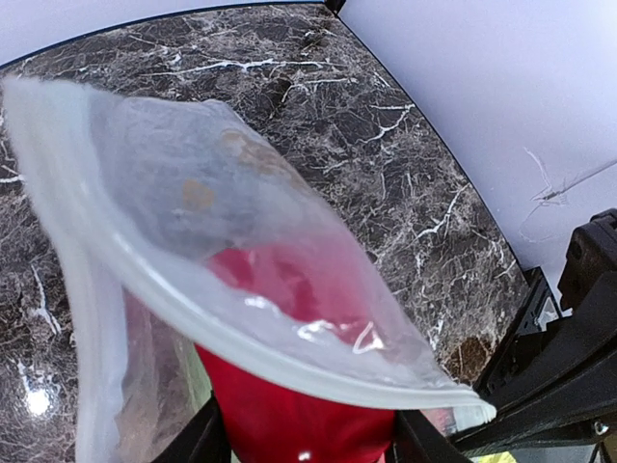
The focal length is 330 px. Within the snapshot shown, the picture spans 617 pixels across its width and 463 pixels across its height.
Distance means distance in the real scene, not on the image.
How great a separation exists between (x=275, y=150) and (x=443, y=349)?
33.3 cm

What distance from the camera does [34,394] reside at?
203 mm

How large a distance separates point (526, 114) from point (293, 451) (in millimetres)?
615

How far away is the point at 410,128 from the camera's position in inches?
20.43

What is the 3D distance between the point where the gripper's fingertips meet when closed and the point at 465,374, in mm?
396

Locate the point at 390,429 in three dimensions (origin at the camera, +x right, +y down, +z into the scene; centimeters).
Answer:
(2.4, 5.3, 7.6)

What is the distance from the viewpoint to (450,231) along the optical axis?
469 millimetres

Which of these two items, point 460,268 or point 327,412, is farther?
point 460,268

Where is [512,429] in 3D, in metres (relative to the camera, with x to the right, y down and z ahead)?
(0.063, 0.058, 0.072)

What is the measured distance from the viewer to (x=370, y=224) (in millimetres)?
410

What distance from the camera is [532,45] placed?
1.288 feet

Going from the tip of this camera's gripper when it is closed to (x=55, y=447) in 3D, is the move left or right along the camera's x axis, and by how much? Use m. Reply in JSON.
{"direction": "left", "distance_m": 0.220}

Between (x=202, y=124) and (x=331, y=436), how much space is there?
1.164 feet

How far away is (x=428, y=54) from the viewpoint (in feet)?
1.779

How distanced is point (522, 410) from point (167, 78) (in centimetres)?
45.4

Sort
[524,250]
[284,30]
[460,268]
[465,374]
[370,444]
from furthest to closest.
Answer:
1. [524,250]
2. [284,30]
3. [460,268]
4. [465,374]
5. [370,444]

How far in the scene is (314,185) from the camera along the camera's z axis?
398 millimetres

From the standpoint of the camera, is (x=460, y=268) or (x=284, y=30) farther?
(x=284, y=30)

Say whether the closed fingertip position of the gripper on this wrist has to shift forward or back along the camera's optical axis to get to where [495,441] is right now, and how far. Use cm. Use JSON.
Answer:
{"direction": "back", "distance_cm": 1.8}

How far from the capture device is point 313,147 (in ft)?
1.374

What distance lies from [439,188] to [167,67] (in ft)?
1.442

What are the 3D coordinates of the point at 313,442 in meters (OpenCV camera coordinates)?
(0.003, 0.052, 0.071)

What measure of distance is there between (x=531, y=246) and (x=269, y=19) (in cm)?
65.9

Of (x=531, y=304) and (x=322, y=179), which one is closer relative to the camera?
(x=322, y=179)

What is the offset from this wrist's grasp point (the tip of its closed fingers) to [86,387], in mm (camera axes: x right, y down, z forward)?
(-188, 80, 131)

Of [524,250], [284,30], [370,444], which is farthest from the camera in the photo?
[524,250]

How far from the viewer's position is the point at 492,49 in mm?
449
